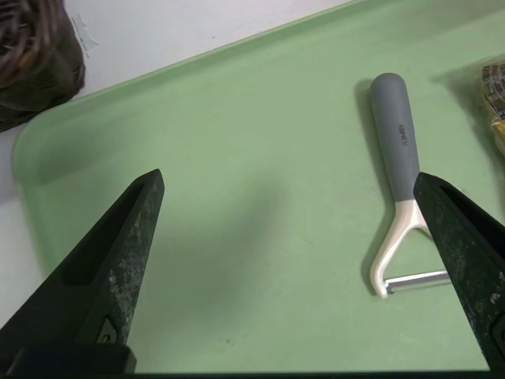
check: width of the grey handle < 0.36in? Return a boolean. false
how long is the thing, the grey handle ~3in
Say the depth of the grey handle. ~9in
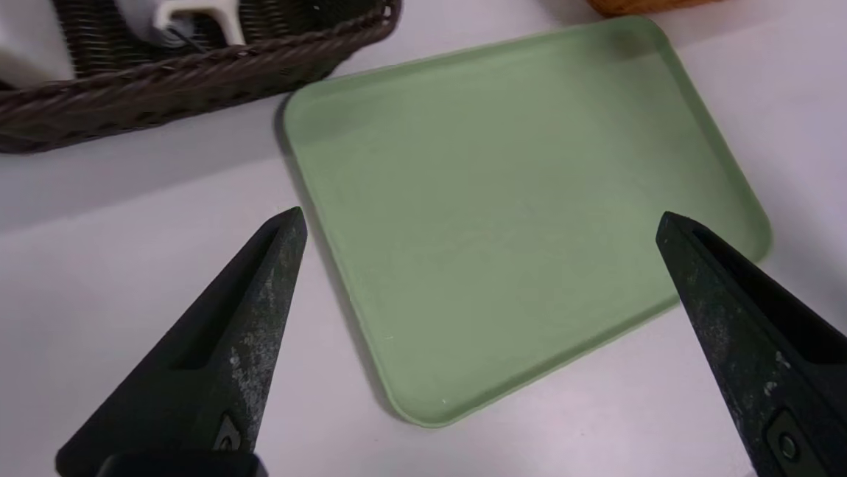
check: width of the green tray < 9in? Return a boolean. false
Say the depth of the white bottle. ~11in
